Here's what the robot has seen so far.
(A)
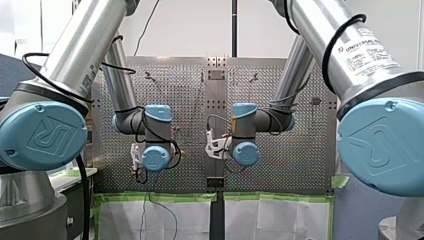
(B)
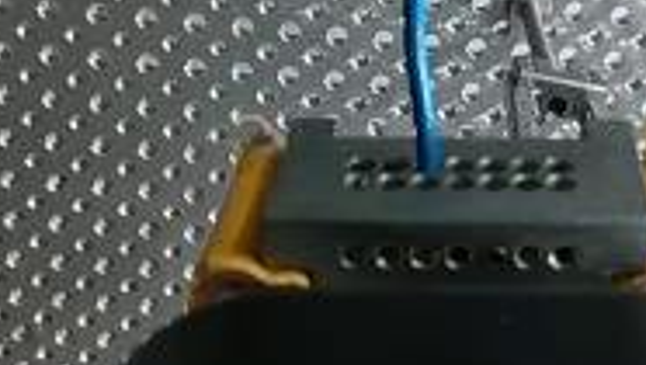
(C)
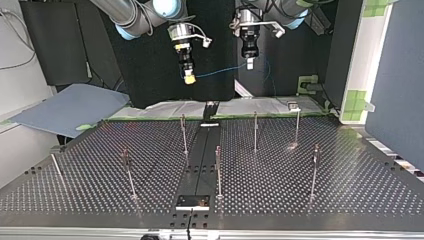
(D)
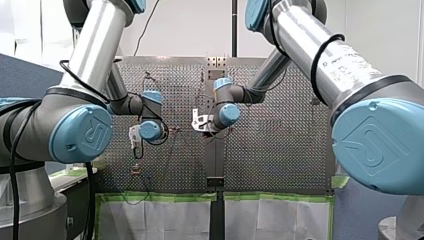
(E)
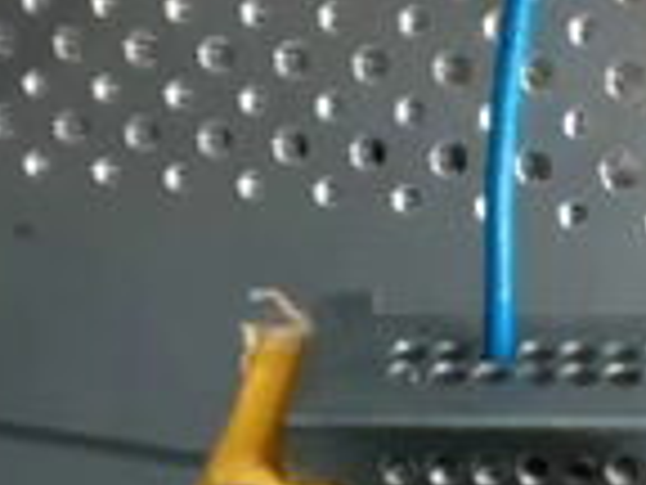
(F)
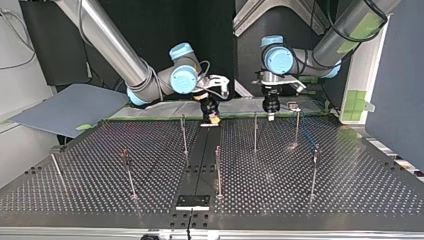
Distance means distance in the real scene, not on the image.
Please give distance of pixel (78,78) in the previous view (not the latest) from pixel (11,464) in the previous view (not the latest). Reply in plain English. Looks like 4.1 in.
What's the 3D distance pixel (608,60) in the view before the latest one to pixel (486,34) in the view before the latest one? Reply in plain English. 1.1 in or so.
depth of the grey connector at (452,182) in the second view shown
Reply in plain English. Around 4.7 in.
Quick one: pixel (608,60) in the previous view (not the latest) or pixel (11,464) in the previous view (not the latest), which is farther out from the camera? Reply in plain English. Looks like pixel (11,464) in the previous view (not the latest).
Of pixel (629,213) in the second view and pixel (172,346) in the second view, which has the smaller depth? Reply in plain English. Pixel (172,346) in the second view, I think.
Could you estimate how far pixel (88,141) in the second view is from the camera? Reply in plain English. About 18.8 in from the camera.
